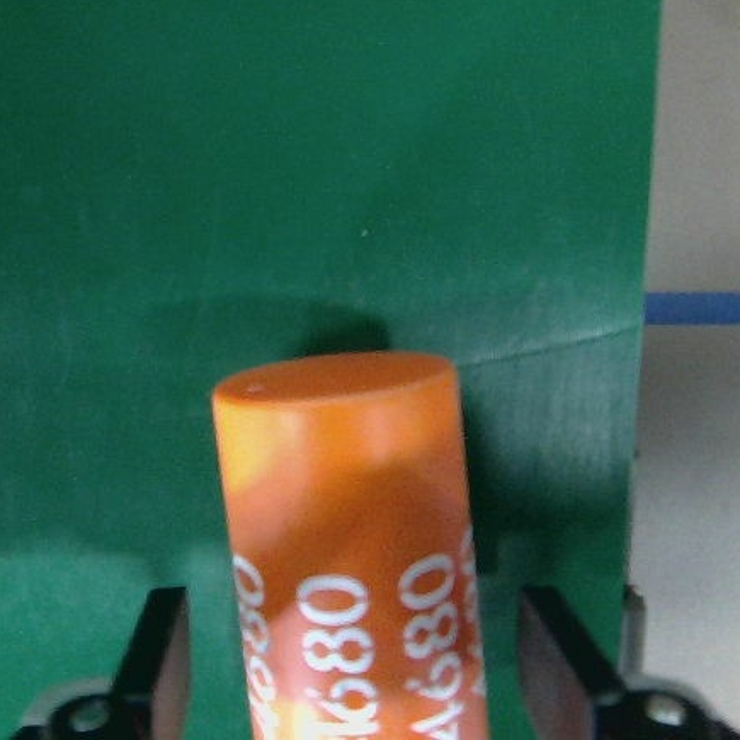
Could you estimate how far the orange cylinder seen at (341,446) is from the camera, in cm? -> 12.8cm
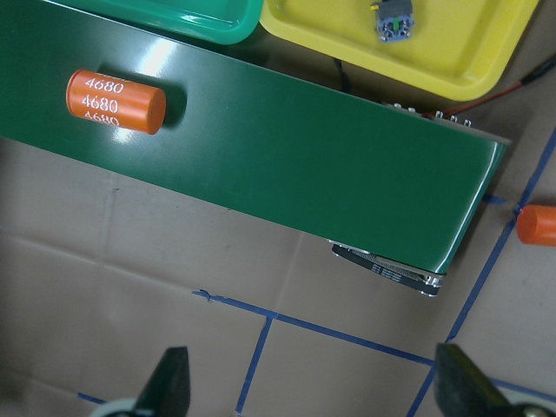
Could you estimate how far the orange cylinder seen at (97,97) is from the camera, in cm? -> 37.9cm
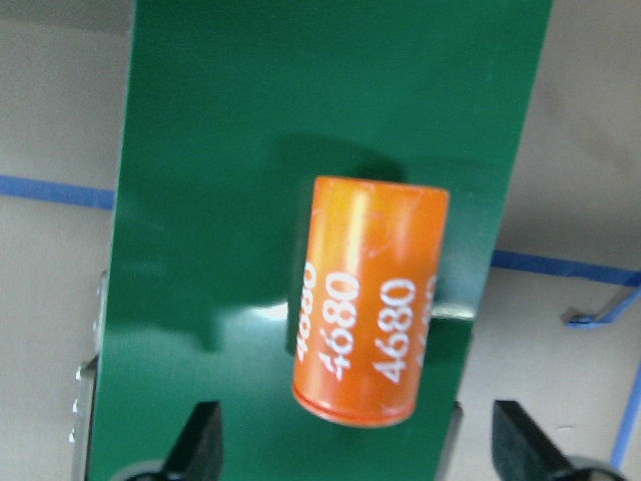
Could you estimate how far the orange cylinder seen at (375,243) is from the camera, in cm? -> 14.3cm
